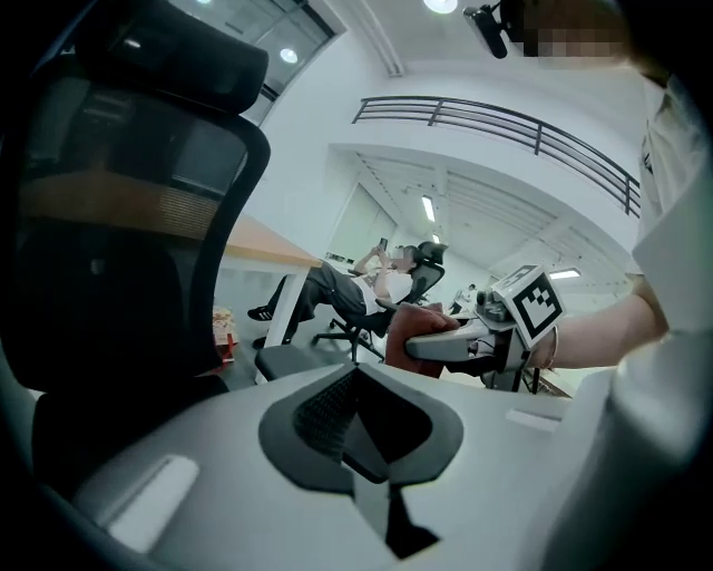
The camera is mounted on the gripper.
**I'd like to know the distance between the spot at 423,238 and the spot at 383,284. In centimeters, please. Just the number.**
523.4

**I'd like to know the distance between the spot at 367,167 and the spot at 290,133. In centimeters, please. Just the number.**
191.5

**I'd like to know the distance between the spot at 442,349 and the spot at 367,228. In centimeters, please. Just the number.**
480.9

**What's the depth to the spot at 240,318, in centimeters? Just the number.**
113.4

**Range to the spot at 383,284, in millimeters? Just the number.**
1176

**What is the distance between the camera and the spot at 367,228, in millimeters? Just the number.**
4692

